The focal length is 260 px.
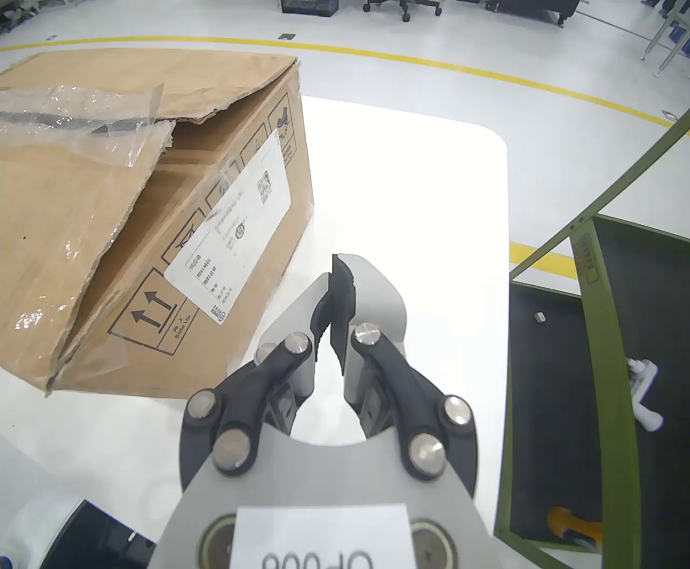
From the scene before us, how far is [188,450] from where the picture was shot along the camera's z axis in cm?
6.1

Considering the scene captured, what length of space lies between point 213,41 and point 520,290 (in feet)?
8.723

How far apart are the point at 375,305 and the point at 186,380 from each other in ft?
0.492

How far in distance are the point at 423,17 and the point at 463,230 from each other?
283.4 centimetres

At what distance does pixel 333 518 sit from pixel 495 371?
24.3cm

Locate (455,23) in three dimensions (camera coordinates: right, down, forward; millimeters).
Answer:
(1011, -2121, 1990)

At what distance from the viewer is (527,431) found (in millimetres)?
609

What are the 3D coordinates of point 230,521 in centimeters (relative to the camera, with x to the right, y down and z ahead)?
(-2.1, 5.0, 5.0)

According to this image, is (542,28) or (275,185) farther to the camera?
(542,28)

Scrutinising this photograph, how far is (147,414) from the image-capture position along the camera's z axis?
0.229 metres

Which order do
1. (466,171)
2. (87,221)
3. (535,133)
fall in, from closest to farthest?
(87,221)
(466,171)
(535,133)

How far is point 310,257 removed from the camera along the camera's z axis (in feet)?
0.978

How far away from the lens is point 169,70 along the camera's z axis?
17.8cm

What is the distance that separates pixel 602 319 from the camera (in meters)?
0.419

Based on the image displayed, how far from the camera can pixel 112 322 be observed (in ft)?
0.365

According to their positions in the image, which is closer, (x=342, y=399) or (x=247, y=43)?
(x=342, y=399)

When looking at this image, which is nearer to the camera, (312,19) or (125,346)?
(125,346)

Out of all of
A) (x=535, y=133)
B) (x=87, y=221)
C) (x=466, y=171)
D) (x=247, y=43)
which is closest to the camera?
(x=87, y=221)

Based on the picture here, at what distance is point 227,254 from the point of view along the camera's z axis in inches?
6.97

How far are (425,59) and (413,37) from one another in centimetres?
35.0

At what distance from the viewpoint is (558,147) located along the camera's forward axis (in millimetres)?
1286

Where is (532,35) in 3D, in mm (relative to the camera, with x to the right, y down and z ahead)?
(1683, -2051, 1945)

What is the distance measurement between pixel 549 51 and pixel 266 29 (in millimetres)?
2260
